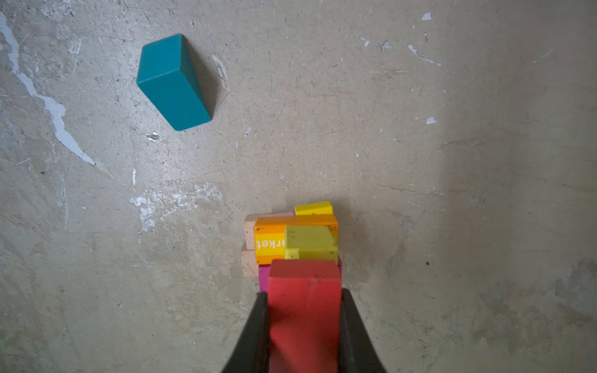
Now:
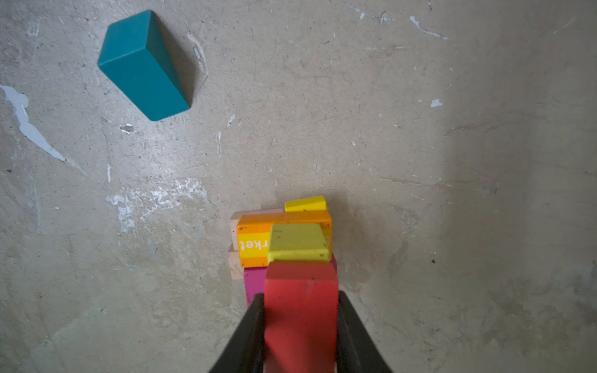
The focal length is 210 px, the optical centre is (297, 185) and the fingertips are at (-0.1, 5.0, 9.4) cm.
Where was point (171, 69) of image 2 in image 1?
[197, 85]
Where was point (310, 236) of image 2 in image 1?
[321, 237]
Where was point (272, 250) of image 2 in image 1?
[289, 248]
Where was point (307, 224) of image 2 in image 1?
[317, 226]
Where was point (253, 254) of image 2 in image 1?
[268, 252]
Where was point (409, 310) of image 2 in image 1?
[405, 308]
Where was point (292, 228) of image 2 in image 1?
[304, 229]
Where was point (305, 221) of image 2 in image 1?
[315, 224]
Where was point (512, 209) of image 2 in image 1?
[499, 217]
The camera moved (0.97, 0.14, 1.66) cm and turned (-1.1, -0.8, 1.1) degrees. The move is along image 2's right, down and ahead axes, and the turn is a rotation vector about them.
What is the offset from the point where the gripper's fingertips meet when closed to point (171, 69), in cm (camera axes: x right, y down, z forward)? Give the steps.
Same point in image 1: (197, 85)
Lens distortion: small
Without the rotation = (197, 85) rotated by (1.1, 0.8, -1.1) degrees = (198, 83)
Shift in x = 198 - 171 = 27 px
Pixels from centre = 198 - 297 = -99 px
Depth = (focal length * move right - pixels from centre * move ahead) / shift = (210 * 0.97 - (-99) * 1.66) / 27 = (203.7 - (-164.34)) / 27 = 368.04 / 27 = 13.6 cm
Right of the camera: about -8.2 cm
Down from the camera: about -7.1 cm
From the fingertips = (right, down, depth) - fingertips = (-8.2, -7.1, 13.6) - (-0.1, 5.0, 9.4) = (-8.1, -12.1, 4.2) cm
If I closed now, would that point be between the fingertips? no
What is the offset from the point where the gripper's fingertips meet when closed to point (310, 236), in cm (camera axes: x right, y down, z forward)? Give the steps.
Same point in image 1: (321, 237)
Lens distortion: small
Without the rotation = (321, 237) rotated by (1.1, 0.8, -1.1) degrees = (325, 232)
Shift in x = 325 - 310 = 15 px
Pixels from centre = 325 - 297 = 28 px
Depth = (focal length * move right - pixels from centre * move ahead) / shift = (210 * 0.97 - 28 * 1.66) / 15 = (203.7 - 46.48) / 15 = 157.22 / 15 = 10.5 cm
Right of the camera: about 0.6 cm
Down from the camera: about 2.4 cm
From the fingertips = (right, down, depth) - fingertips = (0.6, 2.4, 10.5) - (-0.1, 5.0, 9.4) = (0.7, -2.6, 1.1) cm
If I closed now, would that point be between the fingertips? no
